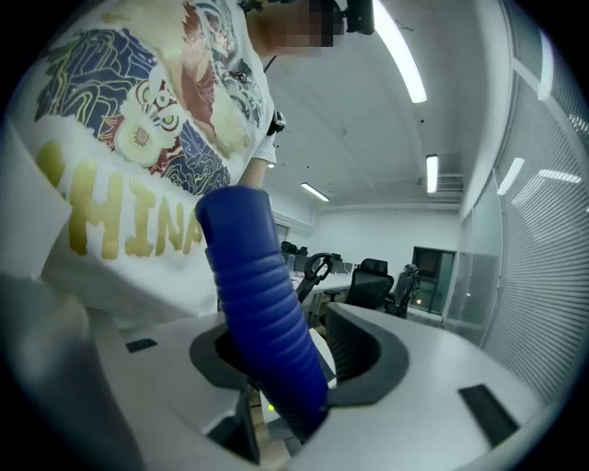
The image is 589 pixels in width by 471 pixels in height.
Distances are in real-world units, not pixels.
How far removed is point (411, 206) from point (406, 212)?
0.901ft

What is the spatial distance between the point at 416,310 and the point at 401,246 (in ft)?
6.070

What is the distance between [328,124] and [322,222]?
11.644 feet

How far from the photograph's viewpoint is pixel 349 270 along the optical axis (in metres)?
2.929

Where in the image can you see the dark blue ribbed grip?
(261,303)

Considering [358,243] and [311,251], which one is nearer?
[358,243]

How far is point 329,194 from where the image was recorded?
16.351ft

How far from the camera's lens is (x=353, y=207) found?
4.455 metres

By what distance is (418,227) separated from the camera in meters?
3.105

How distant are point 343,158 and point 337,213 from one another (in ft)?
7.294

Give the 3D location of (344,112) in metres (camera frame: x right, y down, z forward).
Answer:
(0.876, -2.223, 1.983)

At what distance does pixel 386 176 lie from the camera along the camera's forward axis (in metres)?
3.249

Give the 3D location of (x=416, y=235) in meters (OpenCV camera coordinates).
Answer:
(3.286, 0.056, 3.116)

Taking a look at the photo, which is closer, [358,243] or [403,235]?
[403,235]

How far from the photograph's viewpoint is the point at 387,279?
1364mm

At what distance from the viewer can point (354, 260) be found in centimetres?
424.2

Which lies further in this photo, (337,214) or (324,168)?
(337,214)

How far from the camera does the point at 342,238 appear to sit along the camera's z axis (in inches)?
184.25
